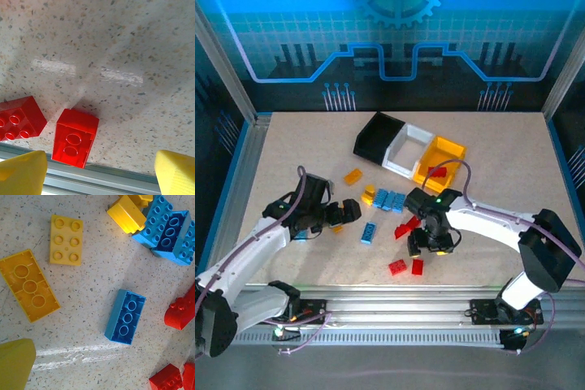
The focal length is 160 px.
With 18 cm more along my pointing direction, would I still be short of the blue brick at (125, 316)? Answer yes or no.
No
how much left or right till im lined up with the blue brick at (125, 316)
[centimeters]
Right 1.2 cm
